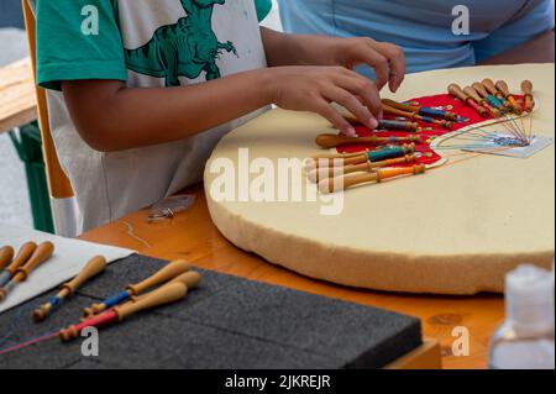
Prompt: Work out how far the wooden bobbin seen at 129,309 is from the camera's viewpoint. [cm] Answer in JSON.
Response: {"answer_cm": 101.6}

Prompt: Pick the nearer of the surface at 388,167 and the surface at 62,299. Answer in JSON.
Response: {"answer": "surface at 62,299"}

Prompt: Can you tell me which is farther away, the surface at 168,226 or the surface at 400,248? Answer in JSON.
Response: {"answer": "surface at 168,226"}

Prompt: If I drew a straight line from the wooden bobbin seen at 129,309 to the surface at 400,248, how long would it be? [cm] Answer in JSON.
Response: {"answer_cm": 21.2}

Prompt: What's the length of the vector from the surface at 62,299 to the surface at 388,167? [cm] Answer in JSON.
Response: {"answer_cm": 31.3}

